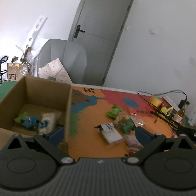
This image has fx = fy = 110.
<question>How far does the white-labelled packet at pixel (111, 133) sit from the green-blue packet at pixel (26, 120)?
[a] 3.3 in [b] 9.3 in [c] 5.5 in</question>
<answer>[b] 9.3 in</answer>
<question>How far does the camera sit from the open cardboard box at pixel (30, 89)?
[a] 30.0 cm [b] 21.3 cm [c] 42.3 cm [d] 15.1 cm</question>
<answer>[a] 30.0 cm</answer>
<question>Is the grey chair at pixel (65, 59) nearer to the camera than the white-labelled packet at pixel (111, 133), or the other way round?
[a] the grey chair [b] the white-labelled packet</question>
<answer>[b] the white-labelled packet</answer>
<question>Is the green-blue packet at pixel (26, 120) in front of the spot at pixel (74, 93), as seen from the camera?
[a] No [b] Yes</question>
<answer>[b] Yes</answer>
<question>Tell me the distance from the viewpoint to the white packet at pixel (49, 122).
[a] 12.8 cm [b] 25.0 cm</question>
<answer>[b] 25.0 cm</answer>
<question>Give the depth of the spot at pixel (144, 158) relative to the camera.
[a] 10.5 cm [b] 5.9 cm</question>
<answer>[b] 5.9 cm</answer>
